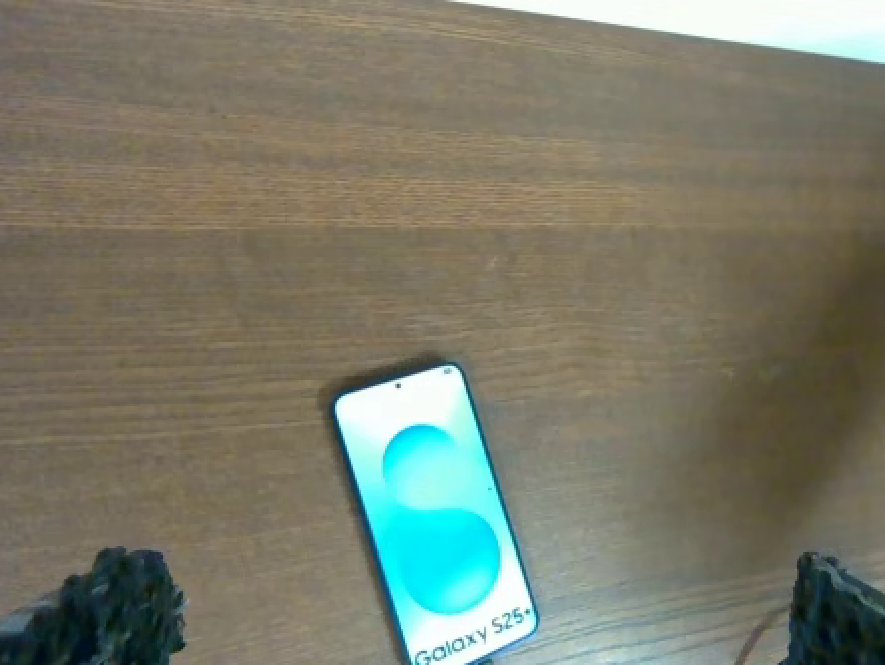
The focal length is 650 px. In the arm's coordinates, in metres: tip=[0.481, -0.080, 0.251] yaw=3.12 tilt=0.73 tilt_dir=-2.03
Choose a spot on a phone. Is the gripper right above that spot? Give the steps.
Phone: pixel (424, 481)
Where the gripper would land: (312, 517)
Gap right in the image ~ 0.056 m
Gap up in the image ~ 0.019 m
Image right, in the arm's axes = (cos(yaw), sin(yaw)) = (cos(3.12), sin(3.12)) = (-1.000, 0.022)
Image up, in the arm's axes = (-sin(yaw), cos(yaw)) = (-0.022, -1.000)
Move = gap right * image right + gap up * image up = 0.056 * (-1.000, 0.022) + 0.019 * (-0.022, -1.000) = (-0.056, -0.018) m
Goal = tip + move = (0.481, -0.080) + (-0.056, -0.018) = (0.425, -0.098) m
Length of the move = sqrt((-0.056)**2 + (-0.018)**2) = 0.059 m
Lined up (within 0.02 m)? 0.059 >= 0.02, so no
